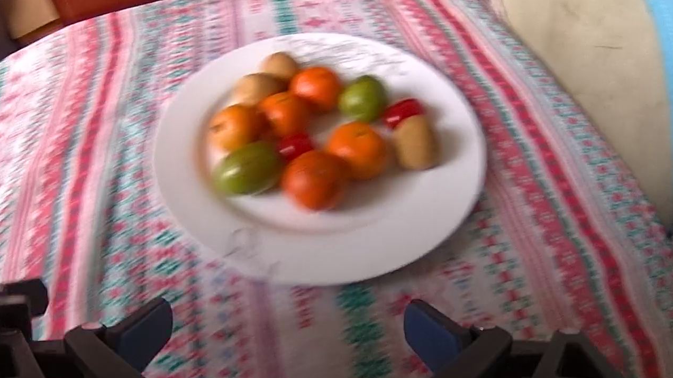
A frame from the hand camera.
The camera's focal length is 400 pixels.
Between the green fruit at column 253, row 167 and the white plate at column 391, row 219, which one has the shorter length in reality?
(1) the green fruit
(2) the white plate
(1)
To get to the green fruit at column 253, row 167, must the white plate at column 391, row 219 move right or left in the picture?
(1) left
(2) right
(1)
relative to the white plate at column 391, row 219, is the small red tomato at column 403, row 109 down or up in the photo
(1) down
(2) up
(2)
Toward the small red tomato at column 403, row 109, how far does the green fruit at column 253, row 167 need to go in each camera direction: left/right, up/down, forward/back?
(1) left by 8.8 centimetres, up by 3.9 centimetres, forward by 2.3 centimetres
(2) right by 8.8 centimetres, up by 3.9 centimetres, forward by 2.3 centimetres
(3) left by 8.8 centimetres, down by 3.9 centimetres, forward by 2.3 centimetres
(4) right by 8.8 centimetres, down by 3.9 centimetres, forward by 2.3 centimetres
(2)
